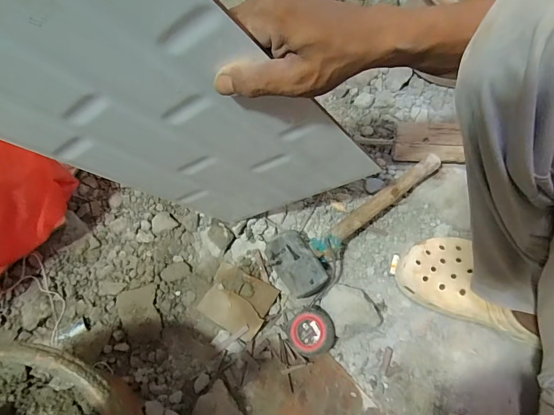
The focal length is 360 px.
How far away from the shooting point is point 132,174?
40.6cm

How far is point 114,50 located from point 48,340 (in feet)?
1.473

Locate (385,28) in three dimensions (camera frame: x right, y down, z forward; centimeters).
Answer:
(7.9, -13.1, 26.5)

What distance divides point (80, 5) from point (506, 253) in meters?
0.410

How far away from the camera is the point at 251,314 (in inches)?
20.92

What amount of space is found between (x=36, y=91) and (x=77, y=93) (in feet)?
0.094

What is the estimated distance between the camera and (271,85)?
26.1 cm

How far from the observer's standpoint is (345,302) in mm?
513

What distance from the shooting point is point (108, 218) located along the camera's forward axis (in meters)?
0.574

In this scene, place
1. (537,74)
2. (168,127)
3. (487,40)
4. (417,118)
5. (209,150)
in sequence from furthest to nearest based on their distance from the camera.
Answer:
1. (417,118)
2. (209,150)
3. (168,127)
4. (487,40)
5. (537,74)

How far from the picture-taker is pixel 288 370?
1.637ft

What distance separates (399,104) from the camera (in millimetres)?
650

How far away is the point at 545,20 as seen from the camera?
17.6 cm

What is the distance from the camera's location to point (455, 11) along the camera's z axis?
27.7cm

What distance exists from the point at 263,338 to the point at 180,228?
0.217 meters

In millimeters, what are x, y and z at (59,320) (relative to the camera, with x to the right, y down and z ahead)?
(-313, 163, 518)

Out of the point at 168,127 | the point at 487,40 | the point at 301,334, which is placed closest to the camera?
the point at 487,40

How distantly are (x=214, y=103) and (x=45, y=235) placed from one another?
1.167ft

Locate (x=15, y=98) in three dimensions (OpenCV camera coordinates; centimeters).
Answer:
(-20.5, -8.5, 28.3)

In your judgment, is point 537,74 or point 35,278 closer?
point 537,74

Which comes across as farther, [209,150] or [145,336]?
[145,336]

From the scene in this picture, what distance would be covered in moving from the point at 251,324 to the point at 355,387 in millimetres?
166

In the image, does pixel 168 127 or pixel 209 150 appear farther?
pixel 209 150
